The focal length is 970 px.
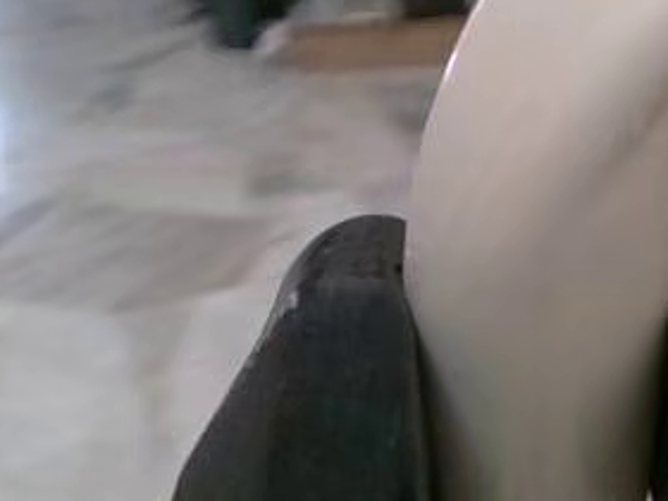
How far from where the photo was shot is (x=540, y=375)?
69 millimetres

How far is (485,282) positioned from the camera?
6.6cm

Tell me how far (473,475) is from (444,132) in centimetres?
2.7

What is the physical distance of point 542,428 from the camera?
0.236 feet

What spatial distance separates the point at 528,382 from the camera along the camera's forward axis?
0.229ft

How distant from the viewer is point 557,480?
7.6 centimetres

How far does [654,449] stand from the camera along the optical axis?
0.08 meters

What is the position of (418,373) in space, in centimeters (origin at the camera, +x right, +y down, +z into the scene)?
(0.6, 0.9, 7.2)

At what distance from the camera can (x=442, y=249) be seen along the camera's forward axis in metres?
0.07

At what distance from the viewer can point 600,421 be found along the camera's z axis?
7.2 centimetres

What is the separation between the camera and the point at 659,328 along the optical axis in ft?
0.23

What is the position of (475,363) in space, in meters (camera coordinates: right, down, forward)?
(0.010, 0.008, 0.070)

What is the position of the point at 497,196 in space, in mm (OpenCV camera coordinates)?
(11, -4, 64)
